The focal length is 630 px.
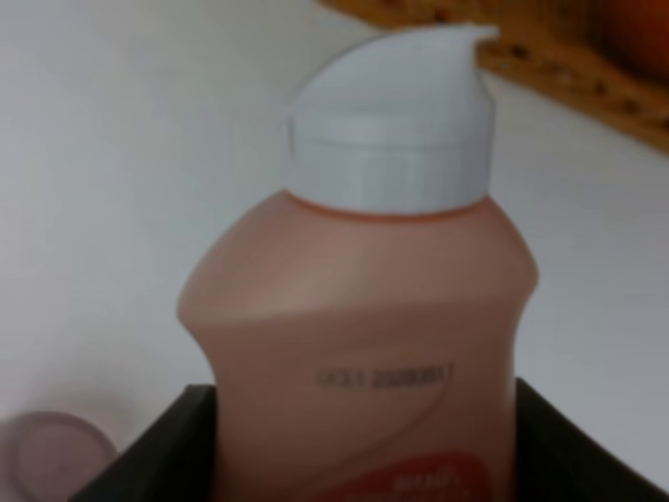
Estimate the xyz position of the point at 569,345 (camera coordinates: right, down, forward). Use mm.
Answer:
(108, 43, 299)

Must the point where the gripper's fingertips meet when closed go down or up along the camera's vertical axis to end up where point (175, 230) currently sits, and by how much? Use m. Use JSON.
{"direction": "up", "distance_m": 0.039}

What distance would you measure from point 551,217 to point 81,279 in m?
0.206

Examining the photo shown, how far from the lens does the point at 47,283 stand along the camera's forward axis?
26.7 centimetres

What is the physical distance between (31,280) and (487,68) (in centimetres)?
21.0

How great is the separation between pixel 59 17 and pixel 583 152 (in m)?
0.225

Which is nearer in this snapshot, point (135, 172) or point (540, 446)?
point (540, 446)

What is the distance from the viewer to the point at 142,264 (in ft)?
0.886

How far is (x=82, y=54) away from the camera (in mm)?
253

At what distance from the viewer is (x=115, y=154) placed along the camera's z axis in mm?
261

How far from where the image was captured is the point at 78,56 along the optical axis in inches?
9.97

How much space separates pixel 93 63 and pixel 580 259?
0.737ft

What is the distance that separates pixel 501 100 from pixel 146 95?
0.486ft

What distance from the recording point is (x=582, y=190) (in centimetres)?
28.7

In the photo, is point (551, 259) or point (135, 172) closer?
point (135, 172)

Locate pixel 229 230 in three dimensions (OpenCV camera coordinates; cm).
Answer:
(-4.4, -0.9, 26.4)

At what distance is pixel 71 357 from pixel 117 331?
0.073 ft

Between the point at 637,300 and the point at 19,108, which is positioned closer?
the point at 19,108

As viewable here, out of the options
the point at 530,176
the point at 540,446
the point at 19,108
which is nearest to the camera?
the point at 540,446

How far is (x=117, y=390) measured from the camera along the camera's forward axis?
278 mm

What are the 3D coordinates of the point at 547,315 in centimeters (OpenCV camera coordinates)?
(9.7, 2.9, 29.5)

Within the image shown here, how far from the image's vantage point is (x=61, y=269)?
0.876 feet

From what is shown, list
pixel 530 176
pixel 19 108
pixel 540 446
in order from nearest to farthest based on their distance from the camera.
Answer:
pixel 540 446 < pixel 19 108 < pixel 530 176

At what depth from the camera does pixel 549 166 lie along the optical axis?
28.3 centimetres

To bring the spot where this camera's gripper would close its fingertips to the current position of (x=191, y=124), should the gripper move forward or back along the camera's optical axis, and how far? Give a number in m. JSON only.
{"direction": "forward", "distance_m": 0.142}

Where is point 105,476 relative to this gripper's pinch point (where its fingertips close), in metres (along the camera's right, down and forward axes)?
(-0.037, 0.004, -0.024)

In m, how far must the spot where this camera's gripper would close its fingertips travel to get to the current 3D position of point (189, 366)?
0.174
